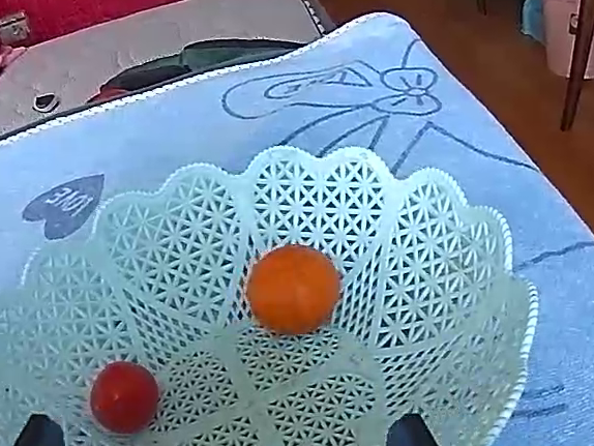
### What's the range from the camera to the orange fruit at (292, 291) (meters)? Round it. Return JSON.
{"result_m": 0.26}

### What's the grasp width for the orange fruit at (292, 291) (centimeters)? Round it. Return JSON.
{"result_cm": 4}

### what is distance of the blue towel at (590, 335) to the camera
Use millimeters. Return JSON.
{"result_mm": 235}

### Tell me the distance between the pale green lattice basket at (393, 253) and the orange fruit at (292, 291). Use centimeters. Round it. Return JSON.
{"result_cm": 5}

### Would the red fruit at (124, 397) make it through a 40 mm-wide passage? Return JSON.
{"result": true}

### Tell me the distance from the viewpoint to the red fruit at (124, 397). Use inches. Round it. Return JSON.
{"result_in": 10}

